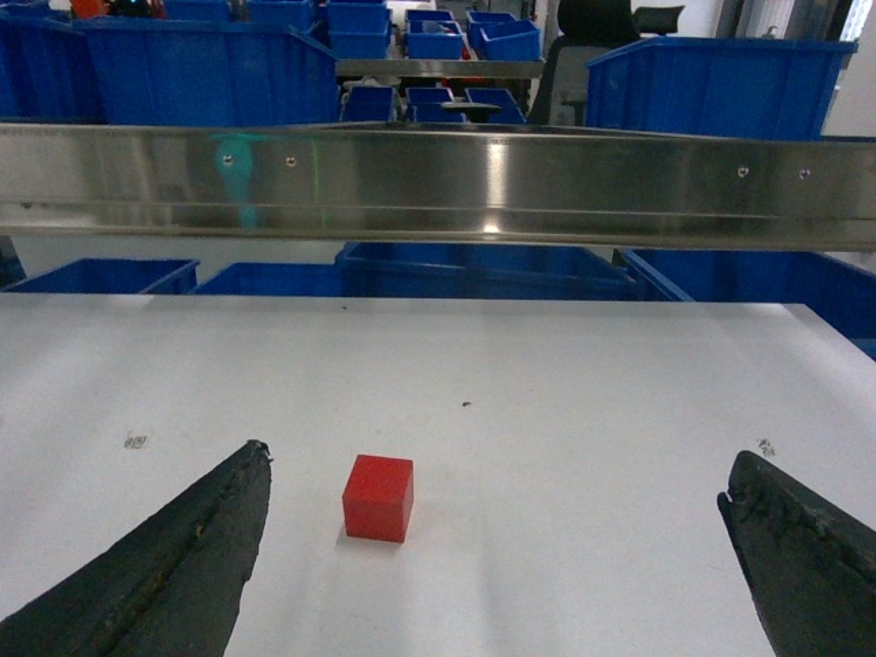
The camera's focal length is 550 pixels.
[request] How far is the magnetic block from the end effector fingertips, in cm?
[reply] 22.4cm.
